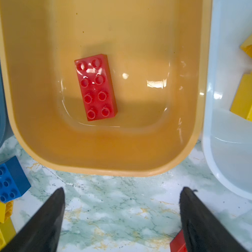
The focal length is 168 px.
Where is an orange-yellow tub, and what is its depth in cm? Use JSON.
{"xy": [102, 163], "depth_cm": 15.4}
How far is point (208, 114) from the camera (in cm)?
12.3
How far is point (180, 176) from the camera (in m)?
0.204
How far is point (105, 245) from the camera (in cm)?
23.5
